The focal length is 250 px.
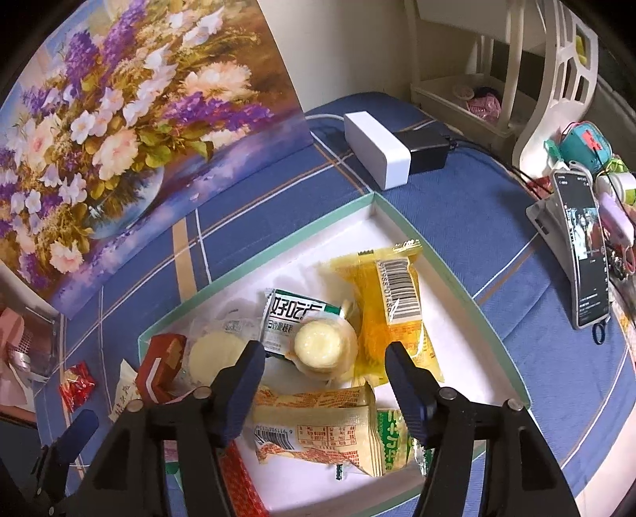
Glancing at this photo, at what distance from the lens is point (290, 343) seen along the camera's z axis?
0.167 meters

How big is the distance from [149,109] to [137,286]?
0.237 metres

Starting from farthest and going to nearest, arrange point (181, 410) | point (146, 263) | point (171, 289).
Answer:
point (146, 263) > point (171, 289) > point (181, 410)

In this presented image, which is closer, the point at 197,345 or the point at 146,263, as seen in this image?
the point at 197,345

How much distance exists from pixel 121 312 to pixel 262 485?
0.969 feet

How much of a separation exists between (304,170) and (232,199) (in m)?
0.101

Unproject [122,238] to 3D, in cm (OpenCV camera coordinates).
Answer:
(-29.5, -3.7, 28.3)

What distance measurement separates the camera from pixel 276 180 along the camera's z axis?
301 millimetres

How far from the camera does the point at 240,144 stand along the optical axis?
285mm

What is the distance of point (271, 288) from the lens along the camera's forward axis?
0.224m

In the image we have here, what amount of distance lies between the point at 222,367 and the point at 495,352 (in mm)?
207

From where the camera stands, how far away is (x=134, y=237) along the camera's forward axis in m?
0.293

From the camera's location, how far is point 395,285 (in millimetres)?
152

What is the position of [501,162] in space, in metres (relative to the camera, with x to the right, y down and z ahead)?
(0.244, -0.137, 0.244)

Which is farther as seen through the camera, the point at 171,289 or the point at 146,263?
the point at 146,263

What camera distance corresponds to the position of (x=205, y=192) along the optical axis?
0.307 meters

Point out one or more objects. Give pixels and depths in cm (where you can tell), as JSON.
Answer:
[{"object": "phone", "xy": [584, 254]}, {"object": "green-white packet", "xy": [294, 322]}, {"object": "round jelly cup", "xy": [322, 350], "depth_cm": 13.0}, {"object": "white adapter", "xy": [375, 149], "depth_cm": 23.1}, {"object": "green-rimmed white tray", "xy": [458, 287], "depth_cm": 16.3}, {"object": "yellow packet", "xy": [394, 310], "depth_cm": 14.6}]

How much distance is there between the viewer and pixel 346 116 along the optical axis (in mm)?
269
